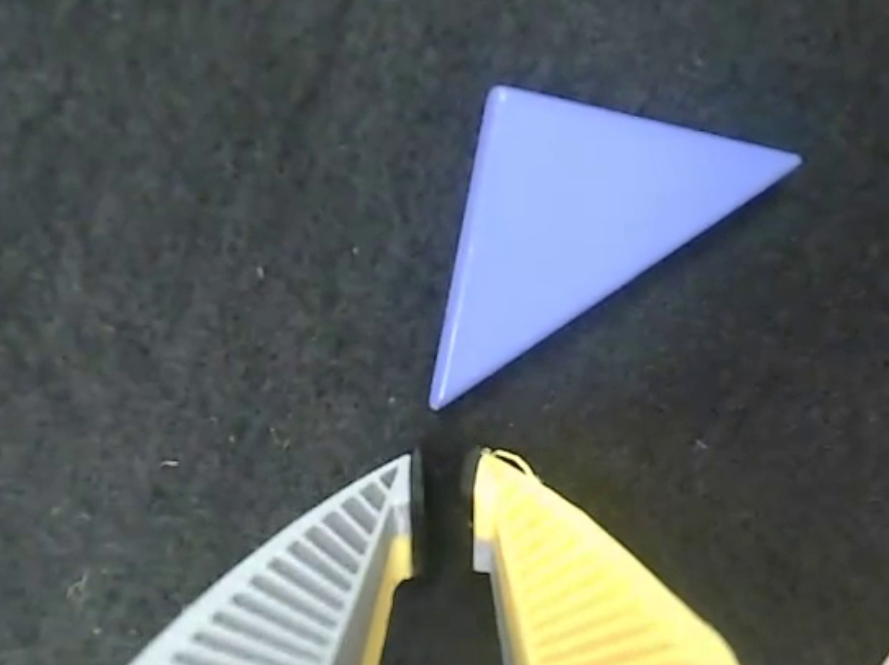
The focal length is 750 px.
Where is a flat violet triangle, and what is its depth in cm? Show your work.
Position in the image: (584, 230)
Opposite edges: (488, 95), (619, 288)
Apparent size = √((619 - 488)² + (288 - 95)²) = 233 px
Real size ≈ 3.5 cm
Depth = focal length · real size / apparent size = 750 · 3.5 / 233 = 11.3 cm
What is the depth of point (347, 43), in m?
0.112
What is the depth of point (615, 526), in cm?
12.9
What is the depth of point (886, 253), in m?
0.123
